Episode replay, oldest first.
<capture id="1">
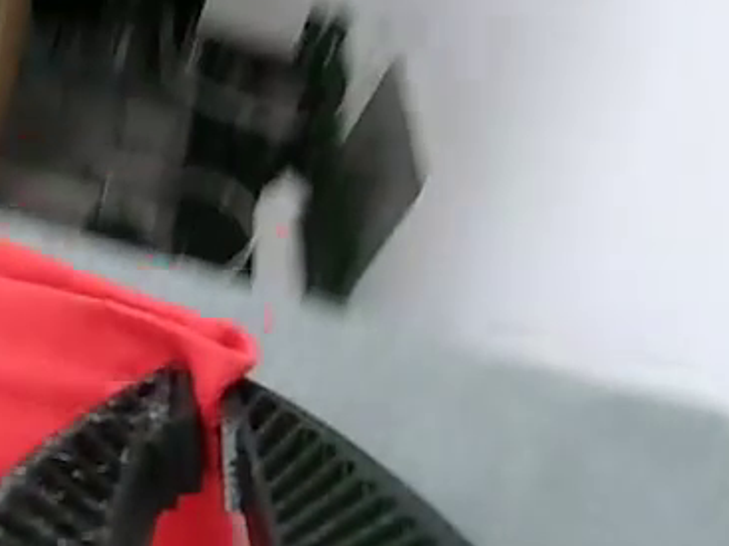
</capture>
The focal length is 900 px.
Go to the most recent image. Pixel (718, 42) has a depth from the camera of 706 millimetres.
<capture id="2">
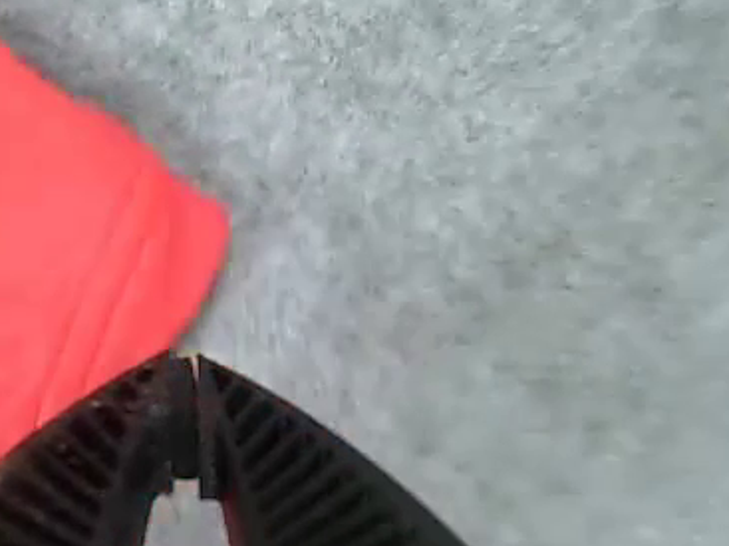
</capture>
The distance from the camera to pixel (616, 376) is 234 millimetres.
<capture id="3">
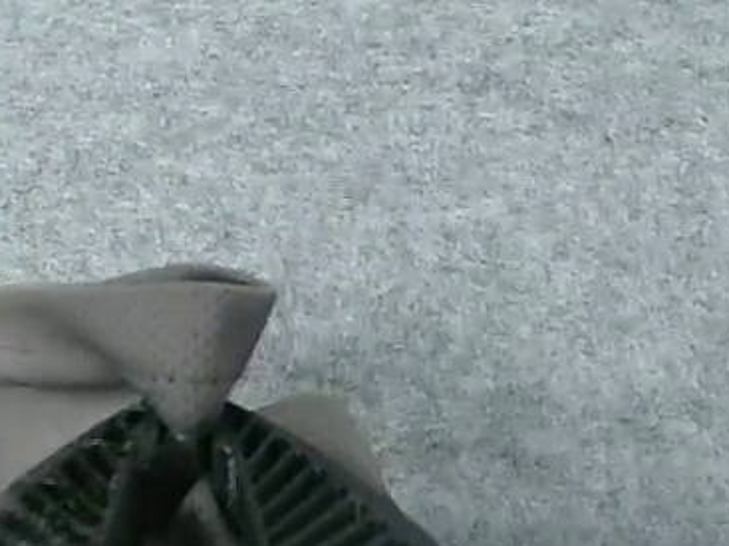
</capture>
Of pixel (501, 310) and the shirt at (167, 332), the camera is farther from pixel (501, 310).
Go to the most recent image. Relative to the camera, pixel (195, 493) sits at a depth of 133 millimetres.
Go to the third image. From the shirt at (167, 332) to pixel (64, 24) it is 239 millimetres.
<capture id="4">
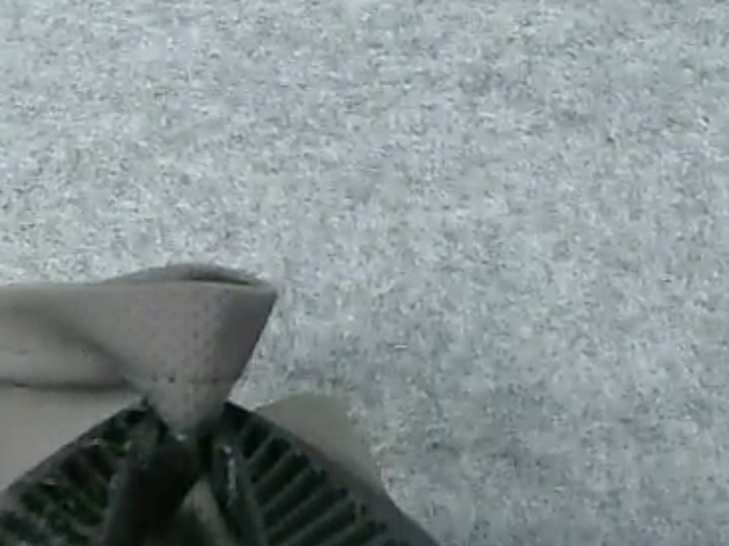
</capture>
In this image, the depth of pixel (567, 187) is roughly 299 millimetres.
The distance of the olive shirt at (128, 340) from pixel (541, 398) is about 158 millimetres.
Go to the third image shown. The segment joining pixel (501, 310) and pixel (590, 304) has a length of 26 millimetres.
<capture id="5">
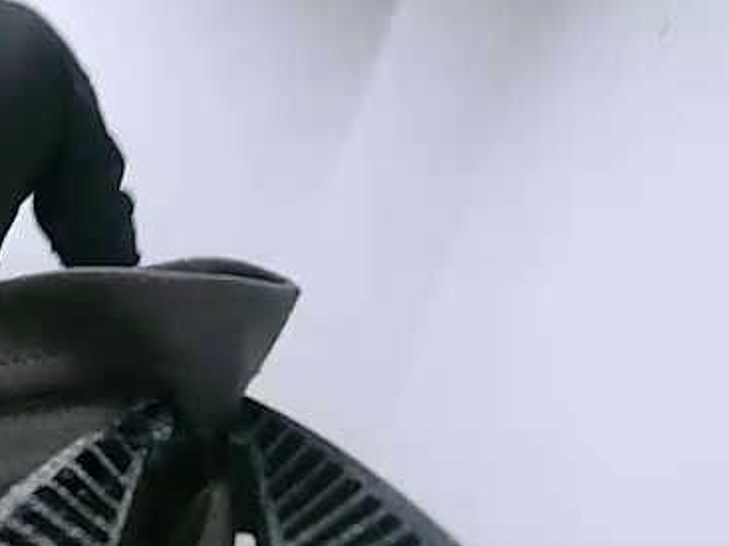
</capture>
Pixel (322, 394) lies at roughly 1366 millimetres from the camera.
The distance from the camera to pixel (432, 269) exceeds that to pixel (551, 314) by 338 millimetres.
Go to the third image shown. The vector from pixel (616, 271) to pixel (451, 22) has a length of 112 millimetres.
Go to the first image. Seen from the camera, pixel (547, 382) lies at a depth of 562 millimetres.
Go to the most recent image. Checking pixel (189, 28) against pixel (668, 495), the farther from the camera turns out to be pixel (189, 28).
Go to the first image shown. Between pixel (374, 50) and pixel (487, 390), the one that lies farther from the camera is pixel (374, 50).
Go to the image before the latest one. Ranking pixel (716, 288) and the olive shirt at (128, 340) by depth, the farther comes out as pixel (716, 288).
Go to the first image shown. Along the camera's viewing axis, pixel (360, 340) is 532 millimetres out.
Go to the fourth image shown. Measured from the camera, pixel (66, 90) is 314 millimetres away.
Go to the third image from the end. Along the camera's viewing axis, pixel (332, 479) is 113 millimetres out.
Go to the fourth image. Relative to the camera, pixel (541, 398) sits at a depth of 264 millimetres.
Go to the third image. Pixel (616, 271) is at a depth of 285 millimetres.
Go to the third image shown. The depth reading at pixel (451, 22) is 335 millimetres.
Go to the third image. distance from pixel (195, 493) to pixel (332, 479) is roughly 30 millimetres
